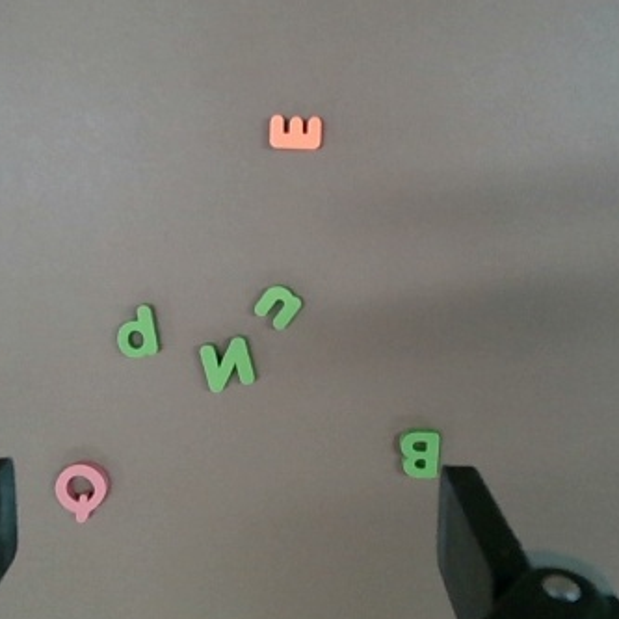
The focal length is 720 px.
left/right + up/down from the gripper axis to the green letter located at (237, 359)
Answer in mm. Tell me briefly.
Go 13 mm left and 48 mm down.

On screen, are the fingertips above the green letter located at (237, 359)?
No.

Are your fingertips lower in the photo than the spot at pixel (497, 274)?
Yes.

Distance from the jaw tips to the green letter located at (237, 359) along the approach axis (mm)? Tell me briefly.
294 mm more.

